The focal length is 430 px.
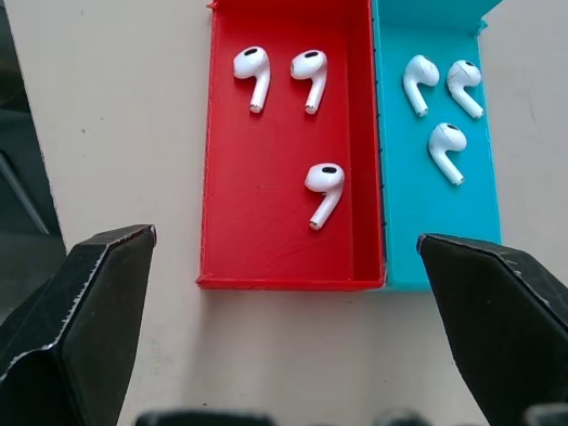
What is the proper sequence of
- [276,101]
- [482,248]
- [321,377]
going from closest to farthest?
[482,248]
[321,377]
[276,101]

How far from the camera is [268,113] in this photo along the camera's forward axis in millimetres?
216

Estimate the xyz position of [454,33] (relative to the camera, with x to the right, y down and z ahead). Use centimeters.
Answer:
(9.7, -10.3, 24.7)

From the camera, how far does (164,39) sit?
217 millimetres

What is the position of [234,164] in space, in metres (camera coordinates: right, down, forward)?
(-0.024, -0.024, 0.205)

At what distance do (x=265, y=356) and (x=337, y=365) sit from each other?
0.03m

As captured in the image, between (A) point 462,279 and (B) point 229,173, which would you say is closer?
(A) point 462,279

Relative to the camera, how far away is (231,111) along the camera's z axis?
0.696 ft

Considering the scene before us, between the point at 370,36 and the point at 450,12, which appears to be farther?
the point at 450,12

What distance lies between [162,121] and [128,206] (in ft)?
0.15

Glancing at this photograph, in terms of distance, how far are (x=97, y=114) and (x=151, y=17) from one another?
61 mm

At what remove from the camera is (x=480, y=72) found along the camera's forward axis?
0.24 m

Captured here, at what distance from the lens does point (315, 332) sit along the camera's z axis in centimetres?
19.2

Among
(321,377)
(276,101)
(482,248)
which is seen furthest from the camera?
(276,101)

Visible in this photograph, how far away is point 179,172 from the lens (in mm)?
200

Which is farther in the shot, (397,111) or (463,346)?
(397,111)

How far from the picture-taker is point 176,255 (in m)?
0.19

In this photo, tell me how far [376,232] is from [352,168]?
41 mm

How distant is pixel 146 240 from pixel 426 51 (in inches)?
8.09

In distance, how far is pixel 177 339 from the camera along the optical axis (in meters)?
0.18

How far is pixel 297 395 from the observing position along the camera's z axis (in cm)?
18.3

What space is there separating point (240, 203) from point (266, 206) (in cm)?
1.2

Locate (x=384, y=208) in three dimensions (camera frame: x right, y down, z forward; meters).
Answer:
(0.042, -0.002, 0.183)
